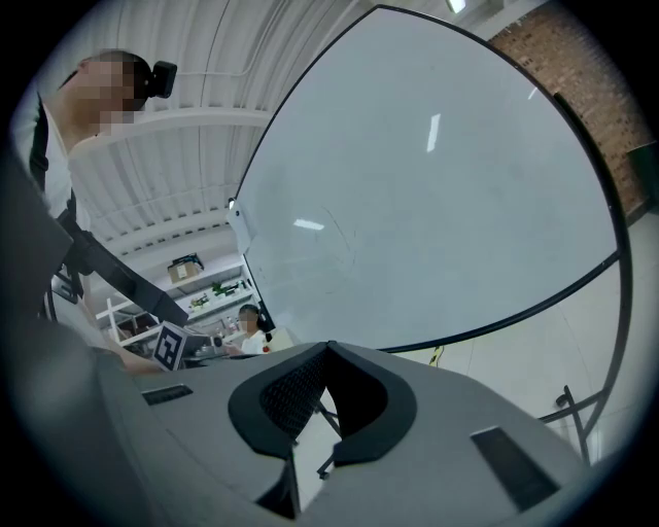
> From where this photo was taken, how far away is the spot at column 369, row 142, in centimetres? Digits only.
30.2
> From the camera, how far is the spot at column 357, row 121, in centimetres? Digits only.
30.2
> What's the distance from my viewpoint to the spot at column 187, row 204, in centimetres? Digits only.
179.5
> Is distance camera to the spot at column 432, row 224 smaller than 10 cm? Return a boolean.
false
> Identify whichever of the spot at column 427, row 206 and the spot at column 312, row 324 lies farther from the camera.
spot at column 312, row 324
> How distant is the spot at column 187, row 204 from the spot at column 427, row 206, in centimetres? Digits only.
288.3
